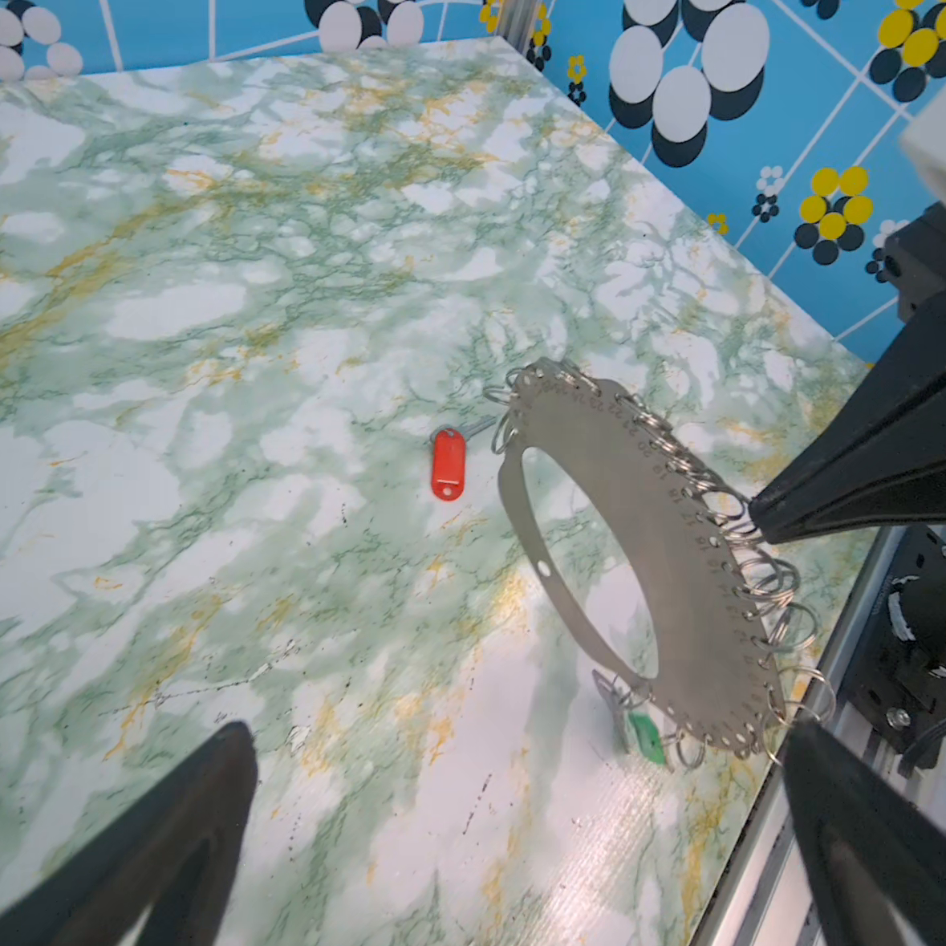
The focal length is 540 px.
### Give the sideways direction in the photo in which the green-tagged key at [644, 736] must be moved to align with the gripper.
left

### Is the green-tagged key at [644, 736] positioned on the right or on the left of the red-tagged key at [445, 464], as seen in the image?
right

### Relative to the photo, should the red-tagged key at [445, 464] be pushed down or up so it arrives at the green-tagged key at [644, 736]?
down

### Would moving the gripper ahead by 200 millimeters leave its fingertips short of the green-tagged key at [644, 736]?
no

